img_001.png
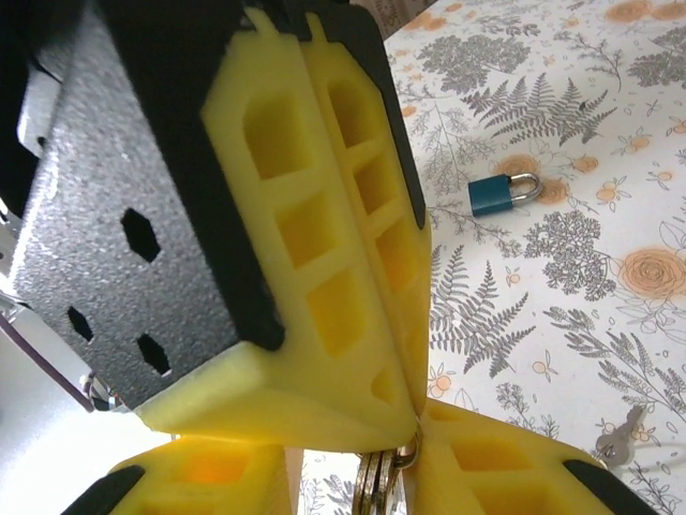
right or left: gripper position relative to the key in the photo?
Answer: Left.
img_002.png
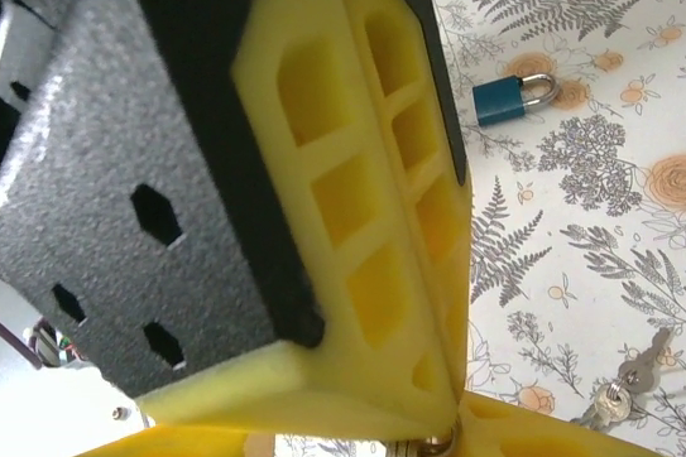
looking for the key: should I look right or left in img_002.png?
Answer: Right.
